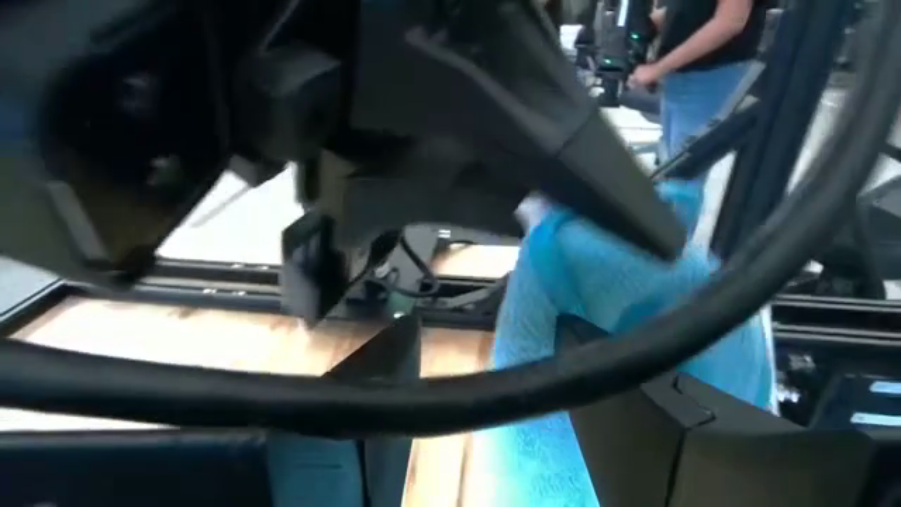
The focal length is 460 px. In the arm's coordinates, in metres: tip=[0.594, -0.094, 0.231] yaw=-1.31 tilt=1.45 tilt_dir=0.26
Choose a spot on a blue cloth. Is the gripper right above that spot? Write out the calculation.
Blue cloth: at (580, 275)
Where the gripper would land: (495, 337)
Gap right in the picture ~ 0.021 m
Gap up in the picture ~ 0.010 m
Picture right, in the arm's axes = (cos(yaw), sin(yaw)) = (cos(-1.31), sin(-1.31)) = (0.258, -0.966)
Picture up, in the arm's axes = (-sin(yaw), cos(yaw)) = (0.966, 0.258)
Move = gap right * picture right + gap up * picture up = 0.021 * (0.258, -0.966) + 0.010 * (0.966, 0.258) = (0.015, -0.018) m
Target = tip + move = (0.594, -0.094) + (0.015, -0.018) = (0.609, -0.112) m
Distance to move = sqrt(0.015**2 + (-0.018)**2) = 0.023 m
Lined up (within 0.02 m)? 0.023 >= 0.02, so no
